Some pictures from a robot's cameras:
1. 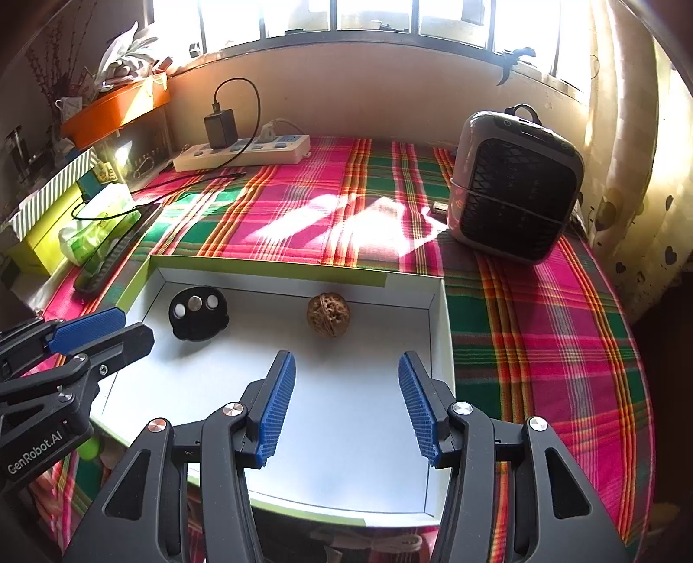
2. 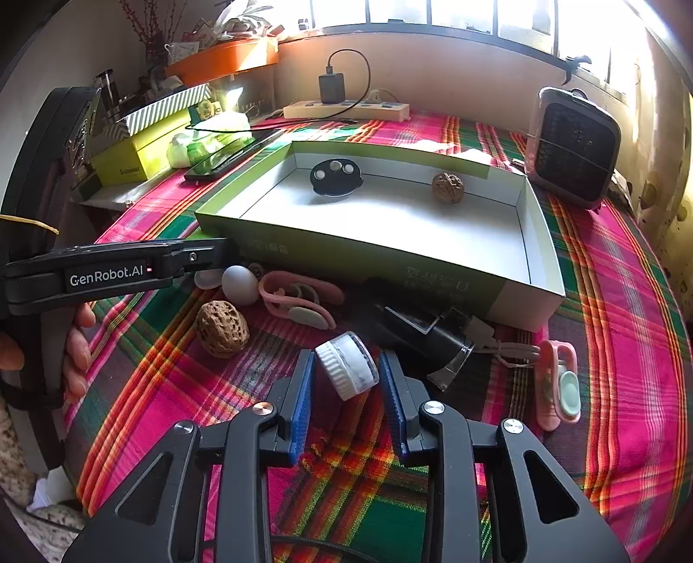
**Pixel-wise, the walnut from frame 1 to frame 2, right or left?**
right

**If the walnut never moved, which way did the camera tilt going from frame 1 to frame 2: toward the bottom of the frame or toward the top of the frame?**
toward the bottom of the frame

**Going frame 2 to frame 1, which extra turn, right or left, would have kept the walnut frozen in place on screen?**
left

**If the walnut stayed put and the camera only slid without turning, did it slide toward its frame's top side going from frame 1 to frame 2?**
no

